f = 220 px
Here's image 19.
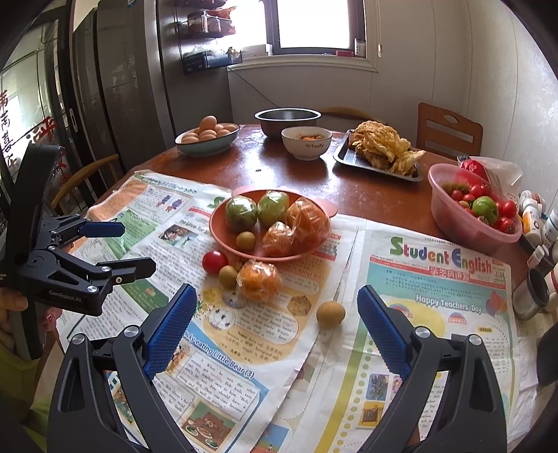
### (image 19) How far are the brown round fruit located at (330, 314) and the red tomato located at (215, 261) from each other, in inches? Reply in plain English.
I get 5.2 inches.

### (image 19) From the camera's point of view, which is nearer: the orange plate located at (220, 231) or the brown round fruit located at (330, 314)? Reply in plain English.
The brown round fruit, by the look of it.

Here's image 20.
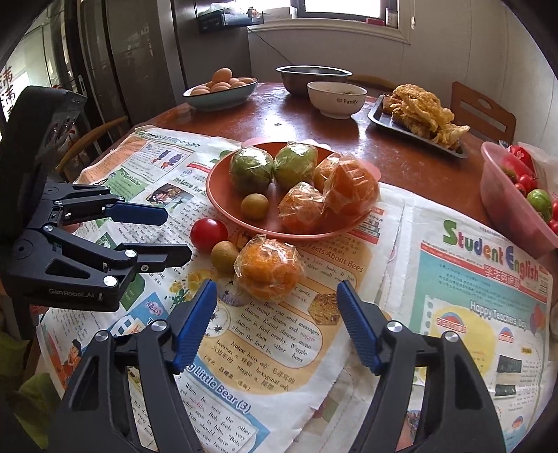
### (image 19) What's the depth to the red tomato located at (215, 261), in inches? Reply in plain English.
The red tomato located at (215, 261) sits about 8.9 inches away.

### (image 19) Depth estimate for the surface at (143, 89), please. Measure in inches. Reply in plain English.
It's roughly 24.9 inches from the lens.

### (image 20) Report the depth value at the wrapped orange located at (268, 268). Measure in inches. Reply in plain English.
Estimated at 4.8 inches.

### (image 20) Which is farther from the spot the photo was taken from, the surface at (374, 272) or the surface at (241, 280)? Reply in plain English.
The surface at (374, 272) is further away.

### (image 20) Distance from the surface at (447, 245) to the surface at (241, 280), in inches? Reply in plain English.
~7.3 inches

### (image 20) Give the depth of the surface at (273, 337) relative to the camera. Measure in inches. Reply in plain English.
About 4.9 inches from the camera.

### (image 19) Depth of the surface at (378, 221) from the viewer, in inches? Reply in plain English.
Maybe 11.7 inches.

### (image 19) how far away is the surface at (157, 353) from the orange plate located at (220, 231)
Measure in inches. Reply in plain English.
roughly 8.3 inches

